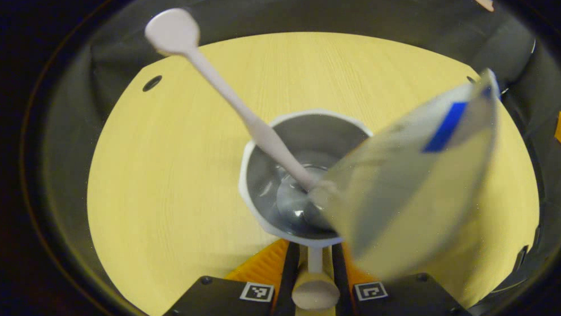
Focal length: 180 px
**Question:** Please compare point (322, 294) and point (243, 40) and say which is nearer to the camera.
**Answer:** point (322, 294)

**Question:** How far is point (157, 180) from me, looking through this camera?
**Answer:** roughly 0.208 m

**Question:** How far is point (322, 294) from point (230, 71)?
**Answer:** roughly 0.353 m

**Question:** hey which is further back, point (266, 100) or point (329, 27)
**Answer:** point (329, 27)

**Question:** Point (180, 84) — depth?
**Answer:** roughly 0.290 m

